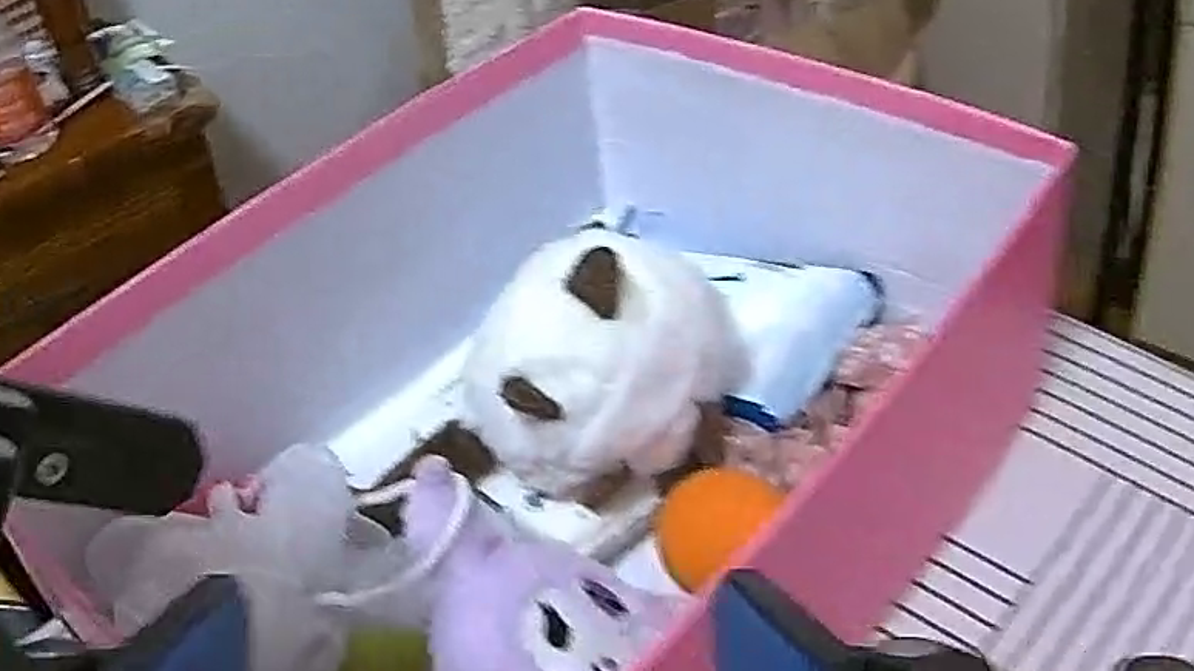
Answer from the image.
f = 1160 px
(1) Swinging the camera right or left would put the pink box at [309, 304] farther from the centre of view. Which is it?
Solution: right
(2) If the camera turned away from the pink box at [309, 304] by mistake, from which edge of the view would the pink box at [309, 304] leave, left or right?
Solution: left
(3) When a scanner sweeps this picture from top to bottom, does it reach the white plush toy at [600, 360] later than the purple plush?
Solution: no
